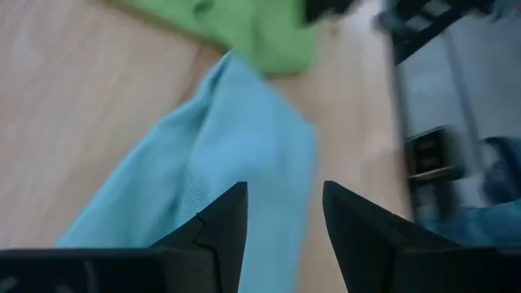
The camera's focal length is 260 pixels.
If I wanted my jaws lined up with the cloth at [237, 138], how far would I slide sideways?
Left: 1.1 inches
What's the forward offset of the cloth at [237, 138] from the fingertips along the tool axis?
2.6 inches
